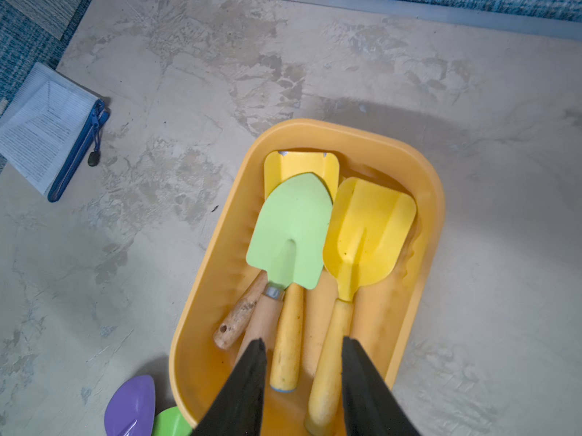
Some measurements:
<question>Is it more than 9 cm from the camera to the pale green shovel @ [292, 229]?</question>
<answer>Yep</answer>
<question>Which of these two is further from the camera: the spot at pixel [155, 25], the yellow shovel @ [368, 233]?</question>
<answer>spot at pixel [155, 25]</answer>
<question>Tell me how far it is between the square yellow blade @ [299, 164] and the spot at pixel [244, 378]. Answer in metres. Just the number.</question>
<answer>0.188</answer>
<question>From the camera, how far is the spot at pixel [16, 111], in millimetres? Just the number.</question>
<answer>467</answer>
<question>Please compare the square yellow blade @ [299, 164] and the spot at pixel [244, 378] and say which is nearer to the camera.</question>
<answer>spot at pixel [244, 378]</answer>
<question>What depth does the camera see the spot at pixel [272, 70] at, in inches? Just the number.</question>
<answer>12.3</answer>
